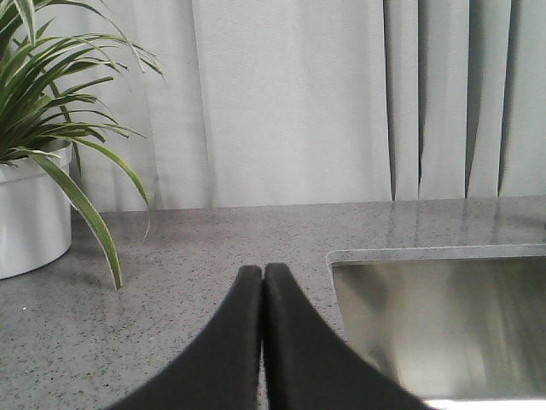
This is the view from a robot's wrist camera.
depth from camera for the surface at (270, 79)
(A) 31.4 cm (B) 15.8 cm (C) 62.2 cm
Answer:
(C)
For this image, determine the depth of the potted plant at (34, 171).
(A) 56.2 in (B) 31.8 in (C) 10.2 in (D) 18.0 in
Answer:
(D)
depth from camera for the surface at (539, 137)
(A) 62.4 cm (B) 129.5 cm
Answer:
(A)
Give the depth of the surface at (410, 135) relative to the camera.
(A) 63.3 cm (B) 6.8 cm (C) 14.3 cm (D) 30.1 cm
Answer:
(A)
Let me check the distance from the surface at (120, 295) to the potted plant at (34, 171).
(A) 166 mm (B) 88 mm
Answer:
(A)
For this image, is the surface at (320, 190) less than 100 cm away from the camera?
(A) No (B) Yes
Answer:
(B)
